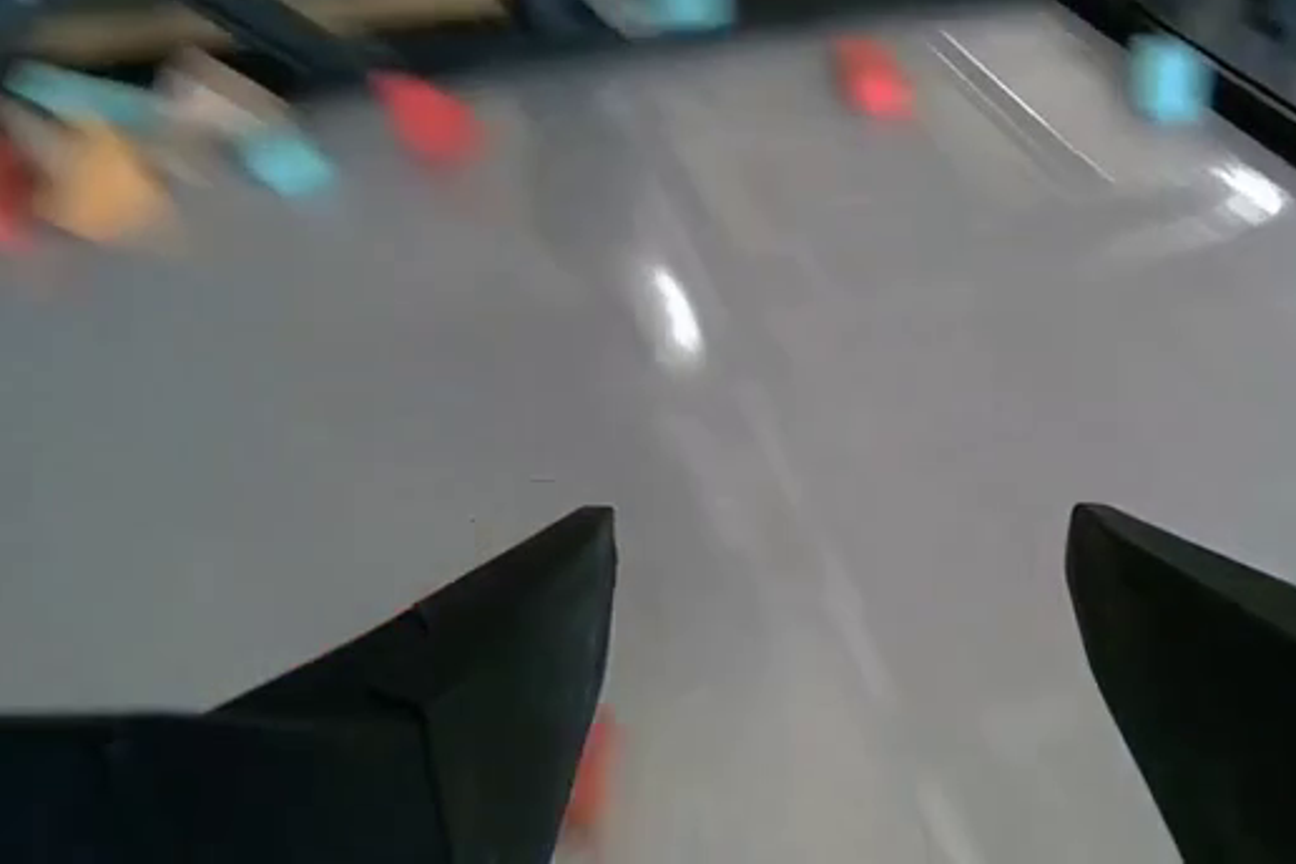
the teal block near (x=1171, y=74) - width = 4 cm
depth of the teal block near (x=1171, y=74) = 47 cm
